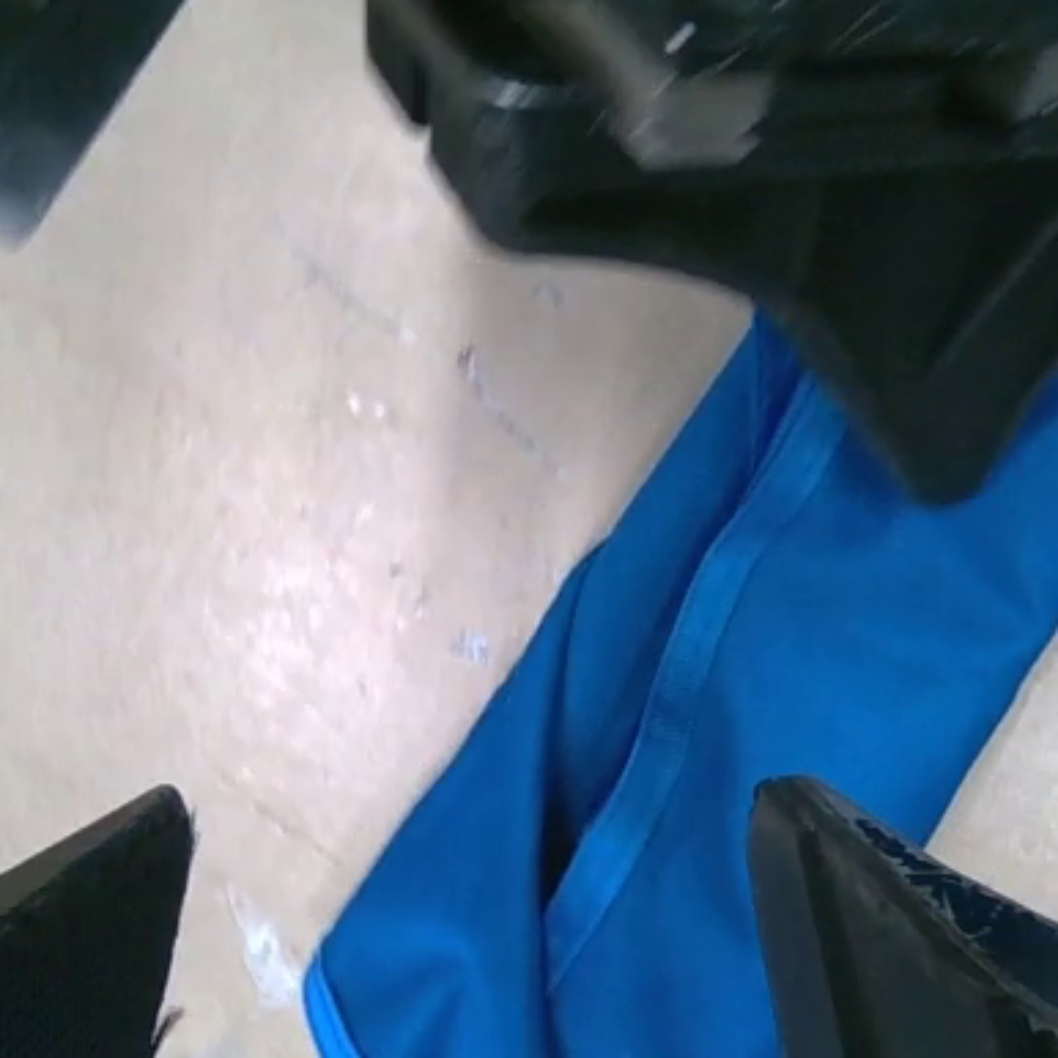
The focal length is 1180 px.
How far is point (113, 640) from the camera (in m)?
0.25
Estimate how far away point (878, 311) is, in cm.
15.6
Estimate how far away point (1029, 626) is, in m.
0.20
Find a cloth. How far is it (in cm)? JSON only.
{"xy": [793, 631], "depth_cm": 20.9}
